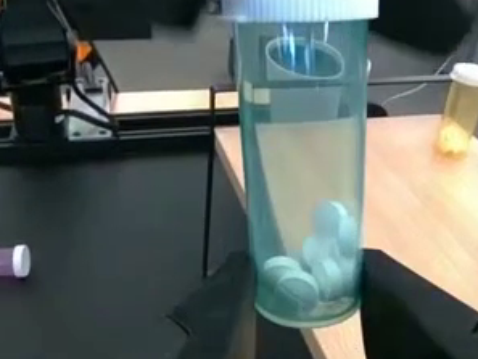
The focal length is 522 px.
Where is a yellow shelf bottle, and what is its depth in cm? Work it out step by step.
Pixel: (467, 106)
Opposite edges: (445, 156), (476, 63)
Apparent span = √((476 − 445)² + (156 − 63)²) = 98 px
Actual span ≈ 6.6 cm
Depth = focal length × actual span ÷ apparent span = 522 × 6.6 ÷ 98 = 35.2 cm
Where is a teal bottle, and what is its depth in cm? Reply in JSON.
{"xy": [298, 195], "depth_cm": 9.5}
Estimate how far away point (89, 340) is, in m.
0.394
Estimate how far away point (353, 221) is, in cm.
9.9
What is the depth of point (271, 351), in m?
0.398
